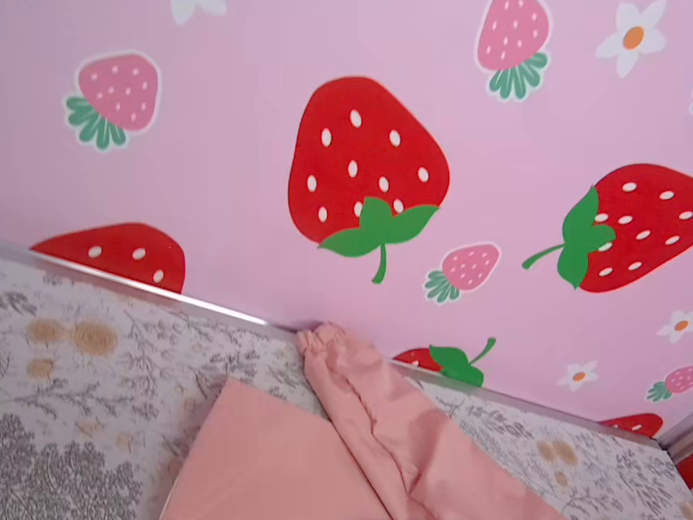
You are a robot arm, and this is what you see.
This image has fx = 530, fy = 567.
the surface at <557, 46> distance from lens - 50.1 centimeters
range to the surface at <282, 27> - 46.5 centimeters
dist the surface at <271, 131> to the surface at <427, 482> - 35.2 centimeters
farther item, the surface at <427, 482> vs the surface at <461, 394> - the surface at <461, 394>
camera depth of the surface at <546, 235> - 62.1 centimeters
measured depth of the surface at <324, 412> - 55.6 centimeters
depth reading for the surface at <271, 131> - 51.5 centimeters
measured distance the surface at <546, 235> to the surface at <557, 46> - 20.1 centimeters
